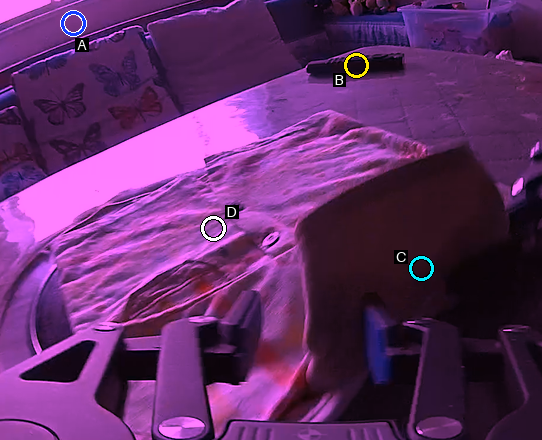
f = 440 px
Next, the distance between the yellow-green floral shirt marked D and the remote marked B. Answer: About 45.2 cm apart.
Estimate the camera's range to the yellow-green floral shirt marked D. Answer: It's roughly 35.9 cm from the lens.
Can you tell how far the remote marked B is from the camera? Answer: The camera is 67.9 cm from the remote marked B.
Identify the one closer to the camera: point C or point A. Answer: Point C is nearer the lens.
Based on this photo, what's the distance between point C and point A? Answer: That's roughly 262.7 cm.
